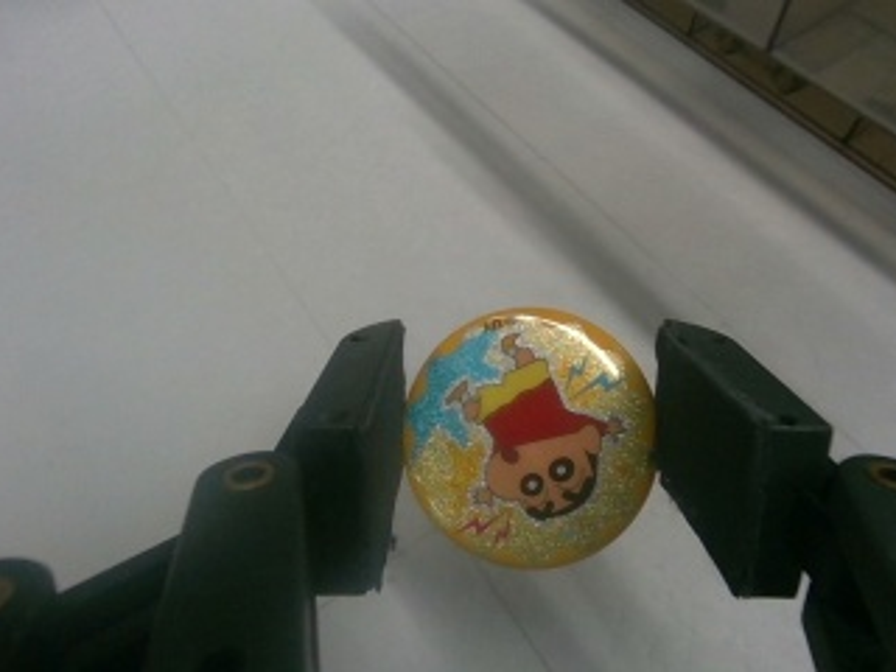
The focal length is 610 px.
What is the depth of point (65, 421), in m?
0.158
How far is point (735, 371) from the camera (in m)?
0.080
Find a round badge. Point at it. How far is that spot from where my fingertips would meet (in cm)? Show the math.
Where the fingertips would meet: pixel (525, 371), depth ≈ 11.2 cm
Round badge: pixel (530, 424), depth ≈ 8.5 cm
Forward = object depth - fingertip depth = 8.5 - 11.2 = -2.7 cm
Right of the fingertips ≈ -0.1 cm
Down from the fingertips ≈ 0.6 cm
Distance = √(forward² + right² + down²) = √((-2.7)² + (-0.1)² + 0.6²) = 2.8 cm
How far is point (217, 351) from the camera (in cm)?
16.7
